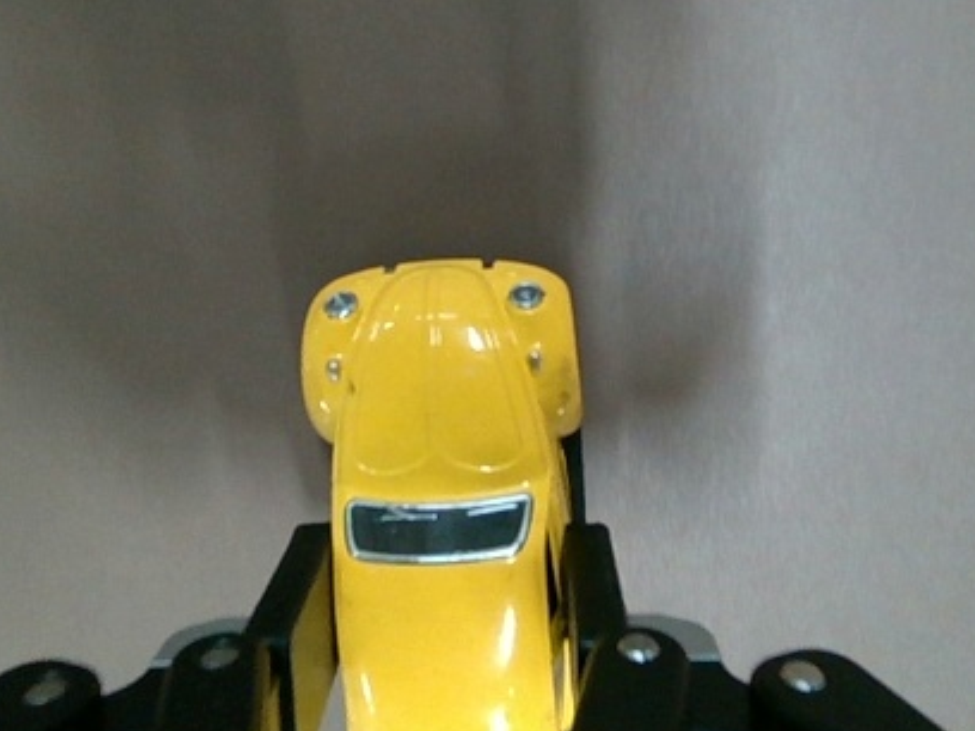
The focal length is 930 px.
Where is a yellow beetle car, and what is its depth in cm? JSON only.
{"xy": [443, 395], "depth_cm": 13.7}
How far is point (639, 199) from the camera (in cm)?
16.2
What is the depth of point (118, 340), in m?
0.17
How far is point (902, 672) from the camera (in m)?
0.18
